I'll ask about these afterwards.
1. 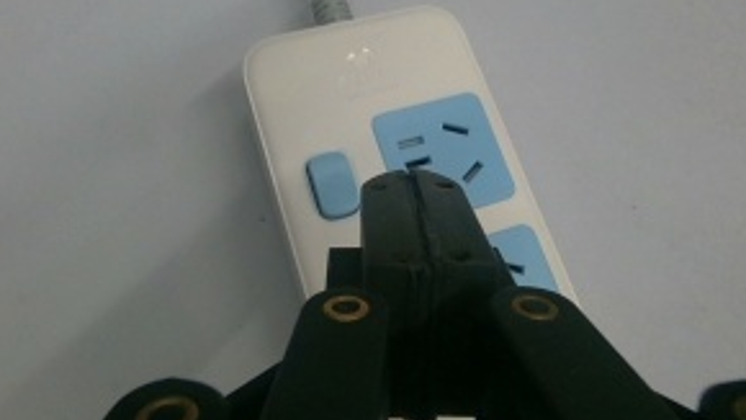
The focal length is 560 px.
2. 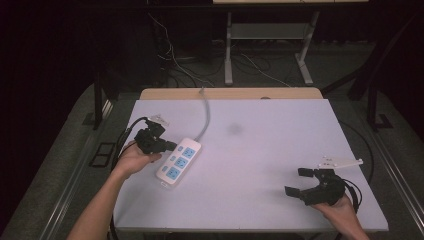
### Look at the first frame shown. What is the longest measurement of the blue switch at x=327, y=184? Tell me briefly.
The overall length of the blue switch at x=327, y=184 works out to 19 mm.

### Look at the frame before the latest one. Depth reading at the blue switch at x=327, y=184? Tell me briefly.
Along the camera's viewing axis, the blue switch at x=327, y=184 is 153 mm out.

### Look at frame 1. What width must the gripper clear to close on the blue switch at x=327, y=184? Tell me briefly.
To fit around the blue switch at x=327, y=184, the fingers should spread 12 mm.

